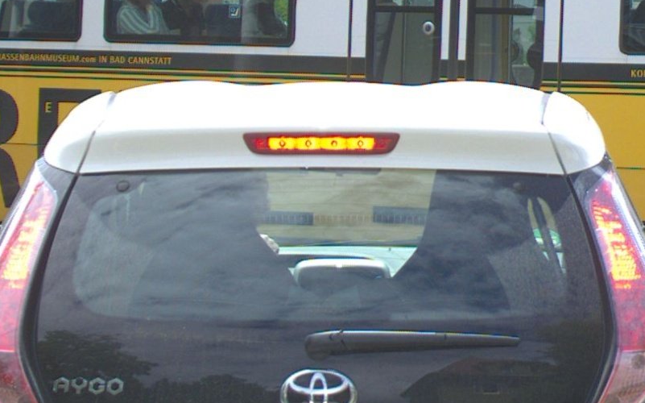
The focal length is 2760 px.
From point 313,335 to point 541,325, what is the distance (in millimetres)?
424

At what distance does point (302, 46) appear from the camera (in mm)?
18998

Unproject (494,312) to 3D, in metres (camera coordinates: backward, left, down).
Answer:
(-5.04, -0.31, 0.20)

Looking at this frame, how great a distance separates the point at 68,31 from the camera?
65.2ft

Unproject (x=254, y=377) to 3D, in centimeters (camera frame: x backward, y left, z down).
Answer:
(-499, 12, 31)

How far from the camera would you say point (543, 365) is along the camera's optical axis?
199 inches

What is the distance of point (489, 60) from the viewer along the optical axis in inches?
720

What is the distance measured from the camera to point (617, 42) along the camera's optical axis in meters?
17.9

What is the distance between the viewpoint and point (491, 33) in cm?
1826

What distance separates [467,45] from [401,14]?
2631 millimetres

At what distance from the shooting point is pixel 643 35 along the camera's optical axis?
18.2 m

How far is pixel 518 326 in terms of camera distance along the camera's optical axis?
5274mm

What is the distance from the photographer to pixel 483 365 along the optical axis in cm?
499

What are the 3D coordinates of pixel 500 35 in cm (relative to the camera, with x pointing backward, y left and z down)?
(-1831, -118, -109)
